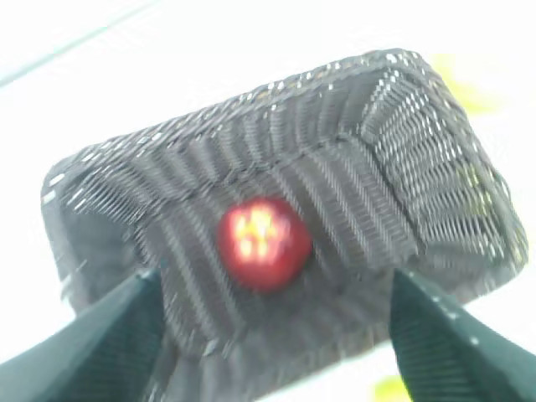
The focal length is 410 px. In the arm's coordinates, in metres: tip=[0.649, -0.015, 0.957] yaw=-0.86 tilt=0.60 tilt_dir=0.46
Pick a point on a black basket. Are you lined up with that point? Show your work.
Black basket: pixel (363, 140)
Spot straight below the gripper: (229, 287)
Gap right in the picture ≈ 0.107 m
Gap up in the picture ≈ 0.119 m
Picture right, in the arm's axes = (cos(yaw), sin(yaw)) = (cos(-0.86), sin(-0.86)) = (0.652, -0.758)
Picture up, in the arm's axes = (-sin(yaw), cos(yaw)) = (0.758, 0.652)
Move = gap right * picture right + gap up * picture up = 0.107 * (0.652, -0.758) + 0.119 * (0.758, 0.652) = (0.160, -0.004) m
Goal = tip + move = (0.649, -0.015) + (0.160, -0.004) = (0.809, -0.019) m
Length of the move = sqrt(0.160^2 + (-0.004)^2) = 0.160 m
Lined up (within 0.02 m)? 0.160 >= 0.02, so no
